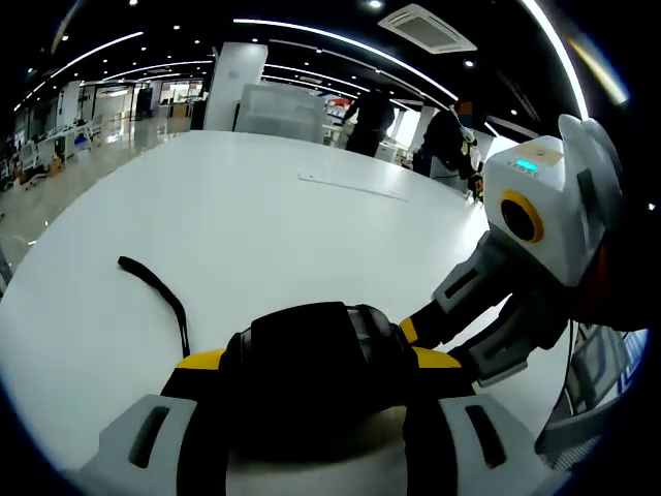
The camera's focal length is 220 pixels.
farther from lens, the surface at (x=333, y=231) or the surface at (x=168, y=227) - the surface at (x=333, y=231)
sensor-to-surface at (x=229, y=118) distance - 304.0 cm
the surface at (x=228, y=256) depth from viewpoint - 20.4 cm
